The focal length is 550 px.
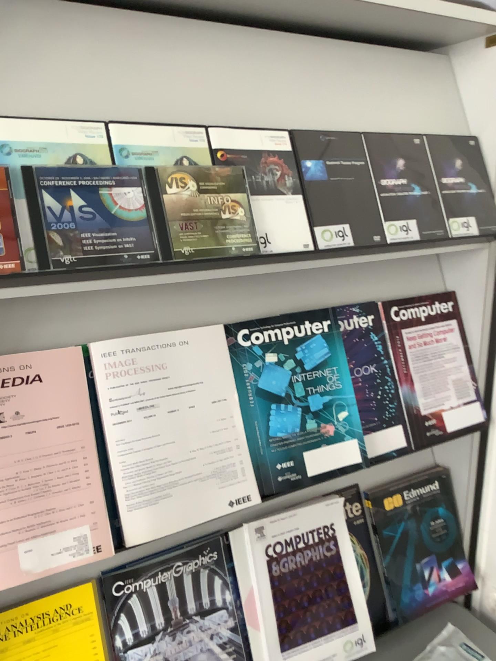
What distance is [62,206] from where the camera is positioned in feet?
2.08

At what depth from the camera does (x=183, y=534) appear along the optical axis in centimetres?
92

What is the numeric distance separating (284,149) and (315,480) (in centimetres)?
52

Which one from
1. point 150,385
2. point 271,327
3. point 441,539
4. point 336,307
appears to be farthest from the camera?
point 441,539

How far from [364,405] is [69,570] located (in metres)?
0.54

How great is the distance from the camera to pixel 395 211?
2.88 feet

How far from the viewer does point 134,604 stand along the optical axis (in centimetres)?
86

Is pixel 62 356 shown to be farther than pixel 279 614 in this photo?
No

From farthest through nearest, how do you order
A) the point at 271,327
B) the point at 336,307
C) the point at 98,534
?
the point at 336,307 → the point at 271,327 → the point at 98,534

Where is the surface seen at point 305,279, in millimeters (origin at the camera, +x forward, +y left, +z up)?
(965, -102, 78)

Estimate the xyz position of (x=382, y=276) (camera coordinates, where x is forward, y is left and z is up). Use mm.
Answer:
(1045, -258, 89)

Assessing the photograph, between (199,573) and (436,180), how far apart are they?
770 millimetres

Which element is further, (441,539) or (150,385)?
(441,539)

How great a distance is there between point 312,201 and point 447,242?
267 millimetres

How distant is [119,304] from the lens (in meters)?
0.81

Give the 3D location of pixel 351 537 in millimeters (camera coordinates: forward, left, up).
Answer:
(1080, -206, -421)

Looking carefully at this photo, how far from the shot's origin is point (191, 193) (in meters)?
0.71

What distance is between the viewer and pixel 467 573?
118cm

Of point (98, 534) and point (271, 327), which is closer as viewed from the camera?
point (98, 534)

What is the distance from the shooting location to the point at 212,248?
0.71 m

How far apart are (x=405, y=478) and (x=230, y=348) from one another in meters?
0.54

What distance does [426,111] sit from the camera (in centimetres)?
99

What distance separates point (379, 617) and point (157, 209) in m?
0.92
